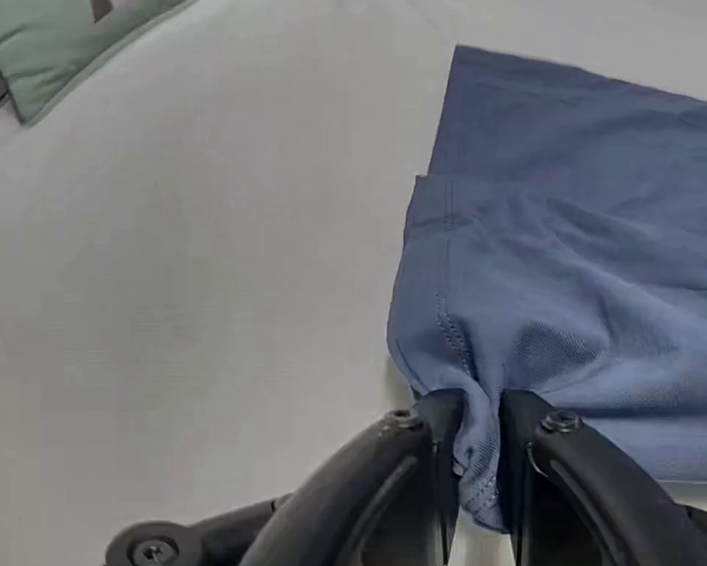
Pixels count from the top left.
Which one is deeper in the image, the point at (179,5) or the point at (398,132)?
point at (179,5)

Who's farther from the camera here, the point at (243,70) or the point at (634,547)?
point at (243,70)

how far apart the point at (243,70) and the point at (193,280)
Give it in cm. Digits only.
20.3

